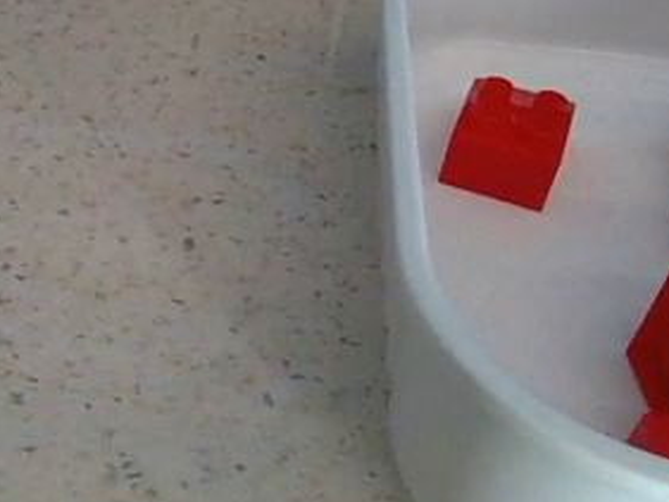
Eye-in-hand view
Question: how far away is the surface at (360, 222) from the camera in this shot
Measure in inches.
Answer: 10.8in

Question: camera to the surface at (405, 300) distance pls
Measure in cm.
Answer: 16.7cm

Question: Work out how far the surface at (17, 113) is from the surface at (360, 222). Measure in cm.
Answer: 11.8cm

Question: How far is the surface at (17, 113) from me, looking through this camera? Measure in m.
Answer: 0.293m

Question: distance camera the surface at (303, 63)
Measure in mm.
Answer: 337mm

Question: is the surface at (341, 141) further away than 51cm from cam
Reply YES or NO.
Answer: NO

